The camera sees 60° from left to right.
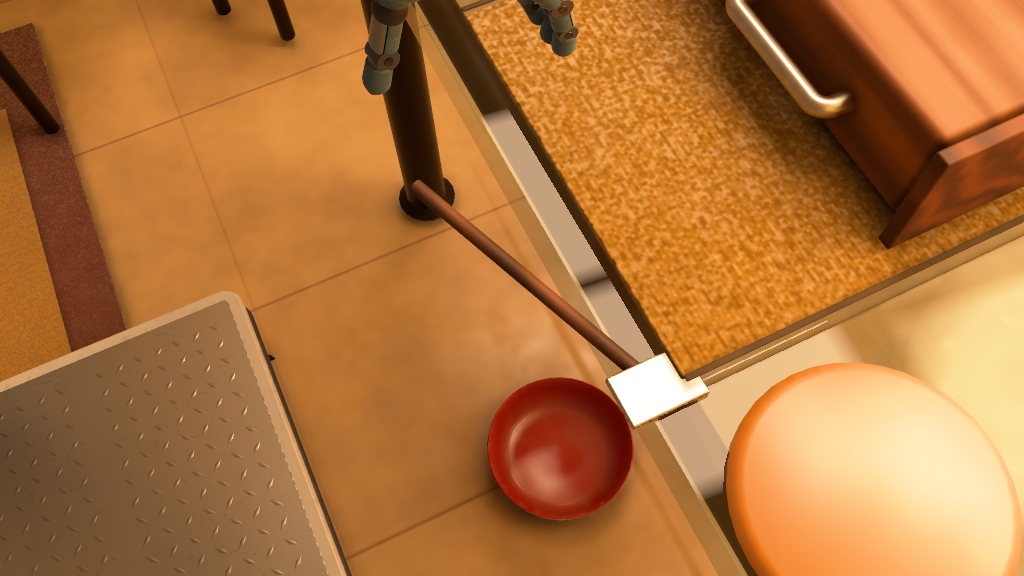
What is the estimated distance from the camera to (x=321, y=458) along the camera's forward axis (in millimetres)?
1383

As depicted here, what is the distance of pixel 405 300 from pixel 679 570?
61.1cm

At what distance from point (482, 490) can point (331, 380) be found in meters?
0.306

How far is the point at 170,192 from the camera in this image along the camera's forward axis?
1611 mm

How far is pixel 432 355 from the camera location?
4.777 feet

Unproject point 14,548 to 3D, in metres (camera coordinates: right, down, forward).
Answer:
(-0.644, 0.337, 1.153)

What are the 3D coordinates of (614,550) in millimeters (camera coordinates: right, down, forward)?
(151, 386, 1310)

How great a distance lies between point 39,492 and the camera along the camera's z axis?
118.6cm

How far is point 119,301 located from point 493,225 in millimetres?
650

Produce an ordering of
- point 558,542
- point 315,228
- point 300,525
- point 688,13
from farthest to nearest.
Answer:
point 315,228 → point 558,542 → point 300,525 → point 688,13

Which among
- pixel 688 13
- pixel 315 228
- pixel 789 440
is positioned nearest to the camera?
pixel 789 440

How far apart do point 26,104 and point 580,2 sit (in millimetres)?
1234

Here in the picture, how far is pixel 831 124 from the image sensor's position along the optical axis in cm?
67.3

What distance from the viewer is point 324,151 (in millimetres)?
1644

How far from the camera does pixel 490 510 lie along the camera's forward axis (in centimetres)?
134.1

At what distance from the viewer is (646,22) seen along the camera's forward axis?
737mm

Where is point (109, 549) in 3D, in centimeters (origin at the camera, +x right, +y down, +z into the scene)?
(-52.0, 33.8, 115.0)

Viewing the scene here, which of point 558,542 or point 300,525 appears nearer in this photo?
point 300,525

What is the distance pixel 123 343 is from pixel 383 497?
44.1 centimetres

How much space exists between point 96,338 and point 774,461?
1.238 metres

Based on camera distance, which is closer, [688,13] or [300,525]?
[688,13]

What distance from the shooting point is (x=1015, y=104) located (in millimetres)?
581

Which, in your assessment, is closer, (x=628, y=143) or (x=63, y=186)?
(x=628, y=143)
